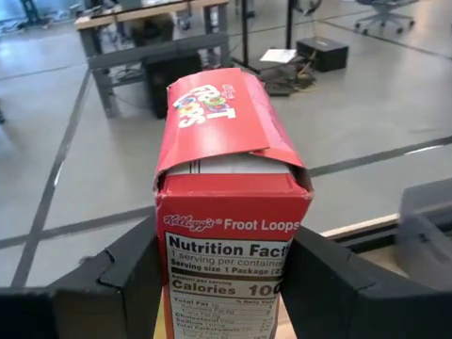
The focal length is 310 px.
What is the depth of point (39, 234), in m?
1.674
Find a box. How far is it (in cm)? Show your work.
Location: (232, 187)
Edges: (156, 204), (310, 202)
Apparent size = sqrt((310 - 156)**2 + (204 - 202)**2) = 154 px
Actual size ~ 3.7 cm
Distance = focal length * actual size / apparent size = 310 * 3.7 / 154 = 7.4 cm
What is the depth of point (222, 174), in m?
0.076
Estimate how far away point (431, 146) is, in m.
1.827
